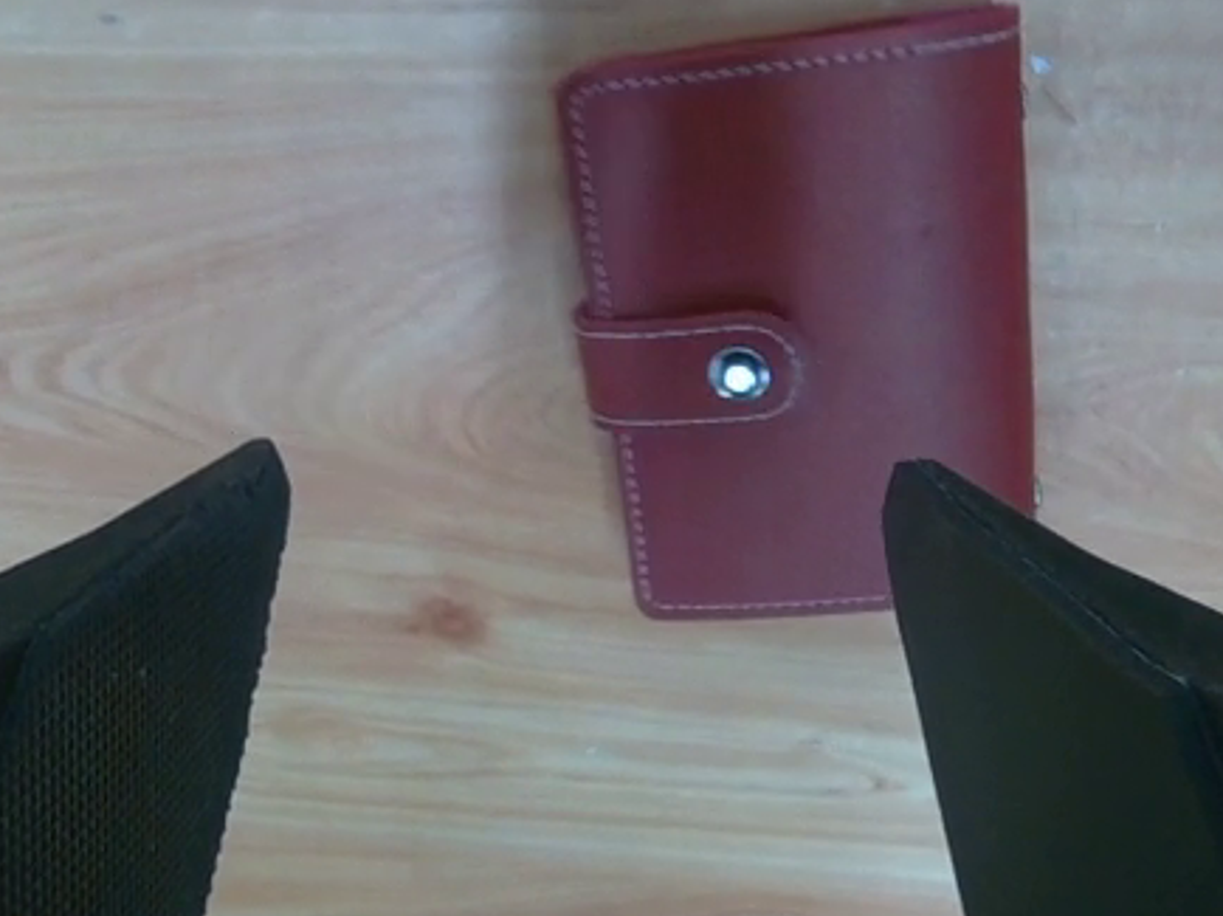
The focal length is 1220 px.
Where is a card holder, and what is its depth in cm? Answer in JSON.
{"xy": [796, 164], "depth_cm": 19.9}
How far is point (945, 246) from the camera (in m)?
0.202
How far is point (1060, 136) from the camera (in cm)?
21.3
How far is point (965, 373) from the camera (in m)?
0.210
